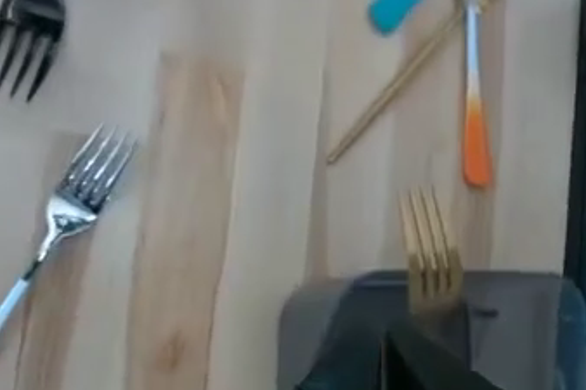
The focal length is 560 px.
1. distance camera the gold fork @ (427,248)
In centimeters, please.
23.5 cm
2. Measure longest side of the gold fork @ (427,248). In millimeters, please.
53 mm
